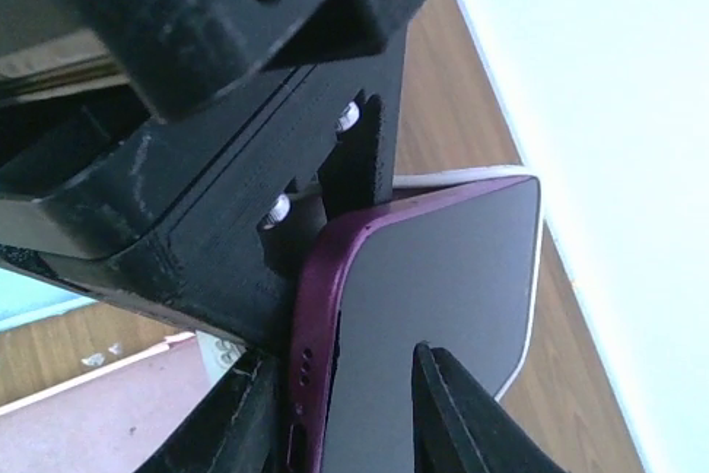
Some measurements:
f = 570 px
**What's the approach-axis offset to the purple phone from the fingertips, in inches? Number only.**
1.1

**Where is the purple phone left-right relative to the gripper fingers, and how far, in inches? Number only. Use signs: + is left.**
-0.7

